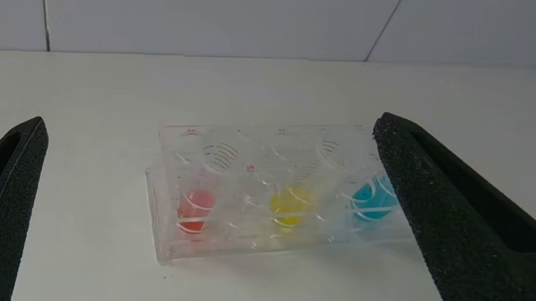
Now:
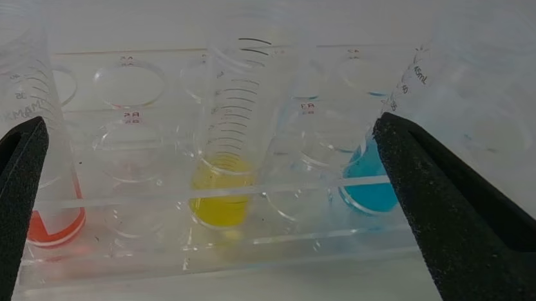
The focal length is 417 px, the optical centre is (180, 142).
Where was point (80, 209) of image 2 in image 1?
[206, 213]
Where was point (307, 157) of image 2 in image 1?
[326, 183]
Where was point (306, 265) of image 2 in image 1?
[329, 250]
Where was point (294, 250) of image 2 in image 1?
[322, 241]
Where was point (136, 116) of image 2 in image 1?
[214, 150]
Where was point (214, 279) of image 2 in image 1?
[277, 257]
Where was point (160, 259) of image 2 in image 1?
[245, 244]
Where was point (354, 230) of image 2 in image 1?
[356, 231]
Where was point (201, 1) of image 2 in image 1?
[244, 62]
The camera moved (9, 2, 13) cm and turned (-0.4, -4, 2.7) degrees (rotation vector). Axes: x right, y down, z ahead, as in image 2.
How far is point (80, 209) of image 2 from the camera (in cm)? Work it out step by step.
In image 1: (206, 213)
Lens distortion: small
Without the rotation = (206, 213) rotated by (0.4, 4, -2.7) degrees = (239, 209)
Parallax in x = 239 - 80 = 159 px
Pixels from centre = 239 - 180 = 59 px
Depth = (focal length × move right - pixels from centre × move ahead) / parallax = (417 × 9 - 59 × 13) / 159 = (3753 - 767) / 159 = 2986 / 159 = 18.8 cm
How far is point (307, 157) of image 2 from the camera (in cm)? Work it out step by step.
In image 1: (326, 183)
Lens distortion: small
Without the rotation = (326, 183) rotated by (0.4, 4, -2.7) degrees = (361, 173)
Parallax in x = 361 - 307 = 54 px
Pixels from centre = 361 - 180 = 181 px
Depth = (focal length × move right - pixels from centre × move ahead) / parallax = (417 × 9 - 181 × 13) / 54 = (3753 - 2353) / 54 = 1400 / 54 = 25.9 cm
